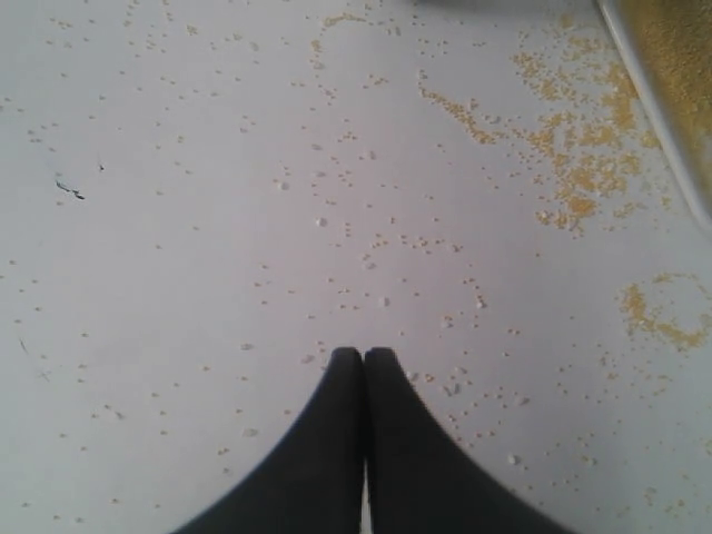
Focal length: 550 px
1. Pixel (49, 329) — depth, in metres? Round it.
0.24 metres
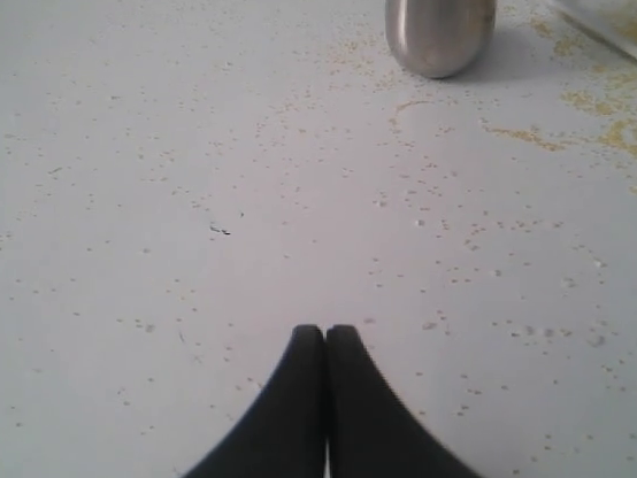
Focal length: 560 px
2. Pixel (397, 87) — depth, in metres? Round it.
0.40 metres
